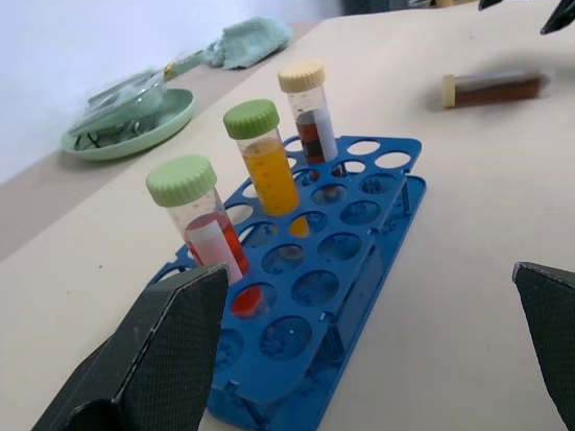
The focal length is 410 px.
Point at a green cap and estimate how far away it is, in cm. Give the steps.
Position in the image: (186, 177)
Edges: (151, 195), (211, 165)
Span in the image = √((211 − 151)² + (195 − 165)²) = 67 px
Actual span ≈ 3.2 cm
Depth = focal length × actual span / span in the image = 410 × 3.2 / 67 = 19.6 cm
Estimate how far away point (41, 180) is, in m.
0.542
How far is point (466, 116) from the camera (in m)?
0.434
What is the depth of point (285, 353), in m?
0.198
